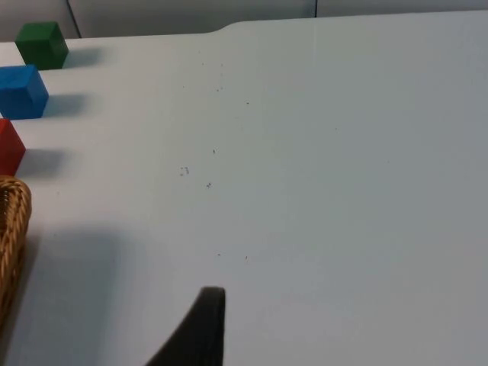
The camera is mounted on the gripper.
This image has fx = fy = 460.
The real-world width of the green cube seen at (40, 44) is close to 7cm.
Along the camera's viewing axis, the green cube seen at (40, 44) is 66cm out.
